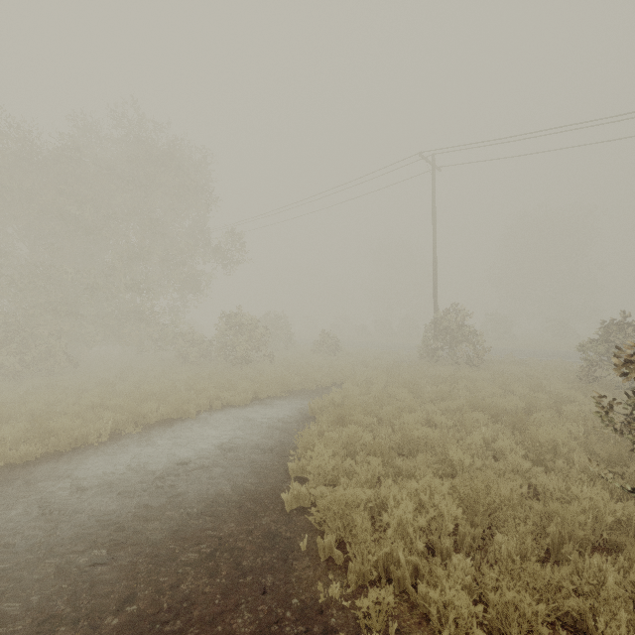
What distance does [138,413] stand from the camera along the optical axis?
374 inches

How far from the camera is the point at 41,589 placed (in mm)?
3686

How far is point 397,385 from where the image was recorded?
1237 centimetres

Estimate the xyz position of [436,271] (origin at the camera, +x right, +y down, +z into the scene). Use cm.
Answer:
(688, -268, 1842)

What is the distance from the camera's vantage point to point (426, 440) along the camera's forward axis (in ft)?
22.6

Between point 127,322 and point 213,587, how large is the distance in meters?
17.6

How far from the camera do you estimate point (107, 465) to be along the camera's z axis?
270 inches

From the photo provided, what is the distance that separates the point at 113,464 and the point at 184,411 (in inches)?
119

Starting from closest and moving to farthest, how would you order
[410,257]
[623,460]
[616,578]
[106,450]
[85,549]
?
[616,578] < [85,549] < [623,460] < [106,450] < [410,257]

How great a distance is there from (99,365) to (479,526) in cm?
1931

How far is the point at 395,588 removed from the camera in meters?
3.59

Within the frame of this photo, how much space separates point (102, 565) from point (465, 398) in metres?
9.00

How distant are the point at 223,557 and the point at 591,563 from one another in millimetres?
4366

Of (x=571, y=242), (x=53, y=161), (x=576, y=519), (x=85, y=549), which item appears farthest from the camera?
(x=571, y=242)

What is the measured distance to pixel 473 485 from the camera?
15.2 feet

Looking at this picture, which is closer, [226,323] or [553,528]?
[553,528]

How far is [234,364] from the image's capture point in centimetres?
1706

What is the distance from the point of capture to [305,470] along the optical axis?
20.4ft

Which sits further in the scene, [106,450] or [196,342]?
[196,342]

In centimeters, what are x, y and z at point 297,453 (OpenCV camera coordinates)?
(-46, 311, 723)

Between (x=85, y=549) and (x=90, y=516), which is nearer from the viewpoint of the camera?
(x=85, y=549)

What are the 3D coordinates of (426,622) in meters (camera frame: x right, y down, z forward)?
(1.11, 3.11, 3.23)
